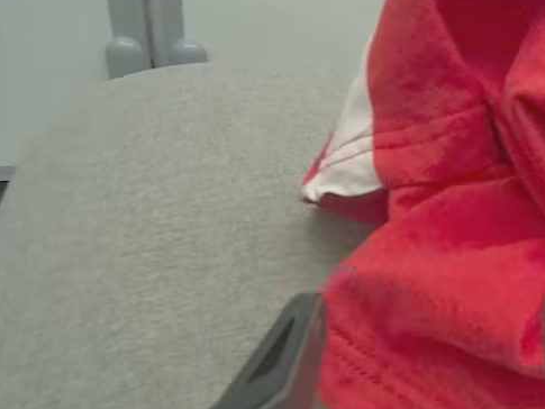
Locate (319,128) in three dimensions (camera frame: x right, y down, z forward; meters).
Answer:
(0.025, -0.038, 0.290)

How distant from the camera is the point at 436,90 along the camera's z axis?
6.00 inches

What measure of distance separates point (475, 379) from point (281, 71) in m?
0.265

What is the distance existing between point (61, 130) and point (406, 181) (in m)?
0.228

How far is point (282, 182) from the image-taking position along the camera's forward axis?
9.88 inches

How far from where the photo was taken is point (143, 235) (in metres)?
0.233

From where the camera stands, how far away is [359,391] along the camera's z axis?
137mm

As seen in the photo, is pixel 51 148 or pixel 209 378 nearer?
pixel 209 378

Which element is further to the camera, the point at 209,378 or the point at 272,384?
the point at 209,378

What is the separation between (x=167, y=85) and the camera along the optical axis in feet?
1.130

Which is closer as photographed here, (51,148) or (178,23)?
(51,148)

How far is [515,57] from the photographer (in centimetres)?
14.1

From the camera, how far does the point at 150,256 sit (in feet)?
0.729

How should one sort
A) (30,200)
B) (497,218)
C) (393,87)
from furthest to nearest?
(30,200) → (393,87) → (497,218)

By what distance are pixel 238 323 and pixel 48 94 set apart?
58.3cm

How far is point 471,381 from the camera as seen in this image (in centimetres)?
12.3

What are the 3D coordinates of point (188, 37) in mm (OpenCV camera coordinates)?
(-89, -184, 679)

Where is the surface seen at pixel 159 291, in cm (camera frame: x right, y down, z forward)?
(-3.9, 3.1, 20.6)

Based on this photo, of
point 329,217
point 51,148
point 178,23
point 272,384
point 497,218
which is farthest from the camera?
point 178,23

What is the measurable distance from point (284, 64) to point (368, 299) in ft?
0.833

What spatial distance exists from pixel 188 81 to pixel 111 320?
184mm

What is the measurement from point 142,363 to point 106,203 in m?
0.094

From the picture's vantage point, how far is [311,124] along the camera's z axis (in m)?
0.294
